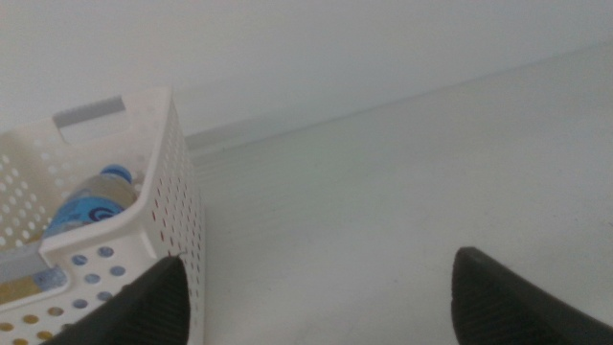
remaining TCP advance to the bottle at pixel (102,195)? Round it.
approximately 23 cm
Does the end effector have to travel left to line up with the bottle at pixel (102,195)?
yes
